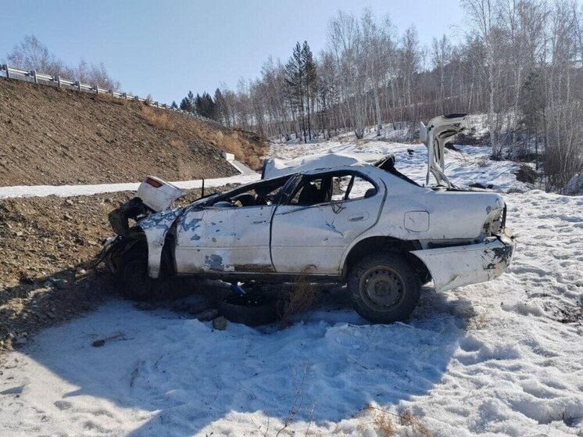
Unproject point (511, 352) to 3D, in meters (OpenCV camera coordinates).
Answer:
(1.90, 1.16, 3.57)

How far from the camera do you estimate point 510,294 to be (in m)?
4.82

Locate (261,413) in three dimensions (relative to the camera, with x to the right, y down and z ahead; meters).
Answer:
(-0.22, 1.43, 3.04)

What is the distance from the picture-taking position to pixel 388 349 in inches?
151

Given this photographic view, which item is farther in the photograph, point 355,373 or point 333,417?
point 355,373

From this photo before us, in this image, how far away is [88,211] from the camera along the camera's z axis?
8.02 m

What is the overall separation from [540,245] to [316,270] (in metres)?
4.15

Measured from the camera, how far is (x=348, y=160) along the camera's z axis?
4.89 metres

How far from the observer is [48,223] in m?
6.74

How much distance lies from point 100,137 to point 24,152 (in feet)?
16.4

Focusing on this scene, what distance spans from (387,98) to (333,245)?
161 feet

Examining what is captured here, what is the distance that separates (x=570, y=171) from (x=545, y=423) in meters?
22.8

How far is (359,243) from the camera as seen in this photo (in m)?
4.43

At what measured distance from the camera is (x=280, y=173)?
5.17 metres

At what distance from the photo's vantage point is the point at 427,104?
52.6 metres

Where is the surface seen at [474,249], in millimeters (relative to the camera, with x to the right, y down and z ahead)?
(1781, 304, 4020)

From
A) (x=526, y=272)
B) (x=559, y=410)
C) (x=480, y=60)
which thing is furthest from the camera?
(x=480, y=60)

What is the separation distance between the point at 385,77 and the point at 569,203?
4174 cm

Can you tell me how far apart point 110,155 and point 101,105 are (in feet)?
22.0

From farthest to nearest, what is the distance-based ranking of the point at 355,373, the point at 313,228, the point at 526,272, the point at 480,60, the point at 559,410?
the point at 480,60 → the point at 526,272 → the point at 313,228 → the point at 355,373 → the point at 559,410

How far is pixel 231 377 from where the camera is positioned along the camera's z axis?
11.7 feet

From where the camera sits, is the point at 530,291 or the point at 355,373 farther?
the point at 530,291

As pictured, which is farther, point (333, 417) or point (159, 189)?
point (159, 189)
